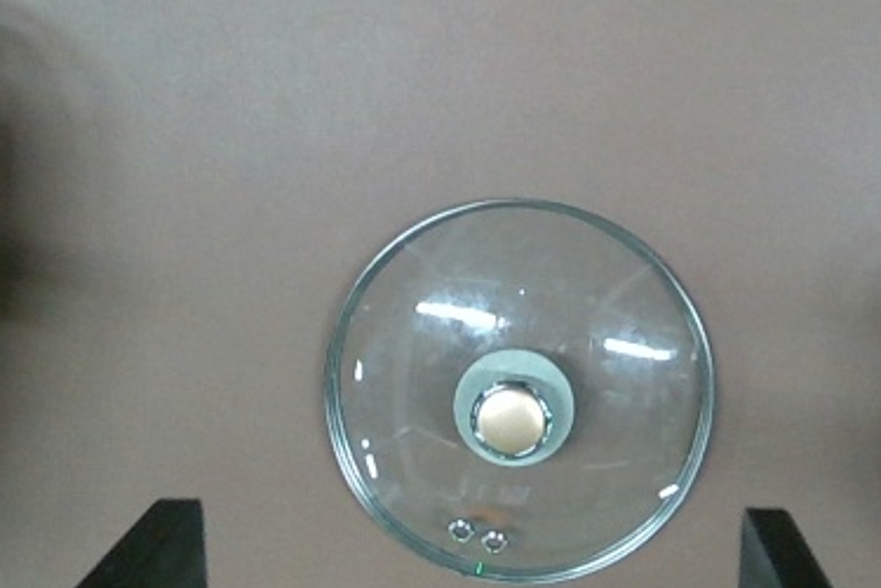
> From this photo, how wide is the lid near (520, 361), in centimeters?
approximately 24.0 cm
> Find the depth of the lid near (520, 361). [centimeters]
approximately 53.4 cm
